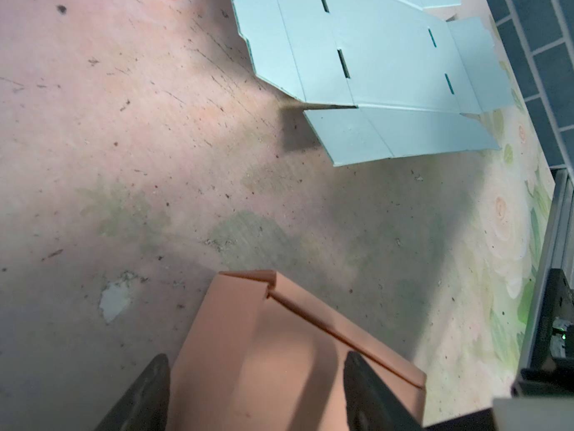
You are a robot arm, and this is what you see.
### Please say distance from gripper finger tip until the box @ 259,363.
Around 0.3 inches, I'd say.

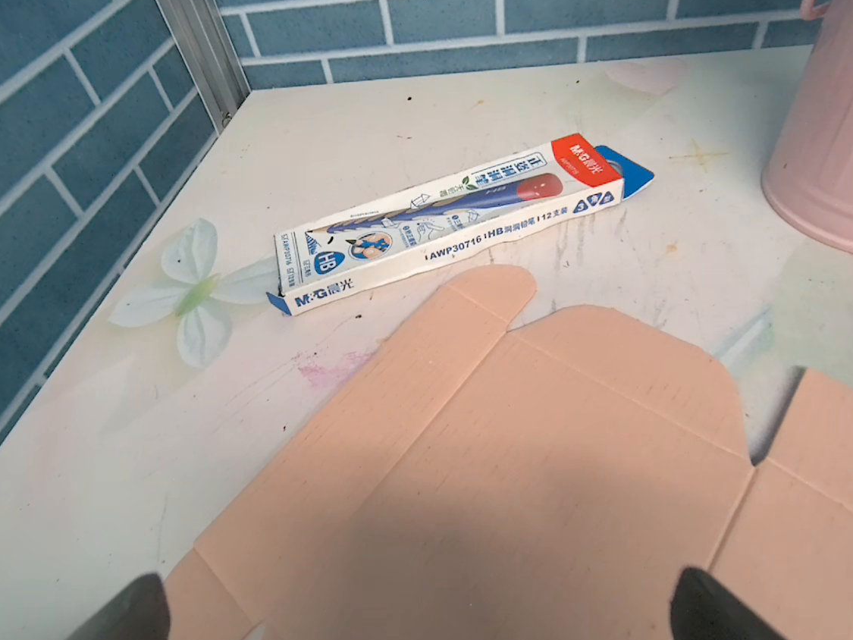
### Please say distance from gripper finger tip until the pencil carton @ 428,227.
Around 7.7 inches, I'd say.

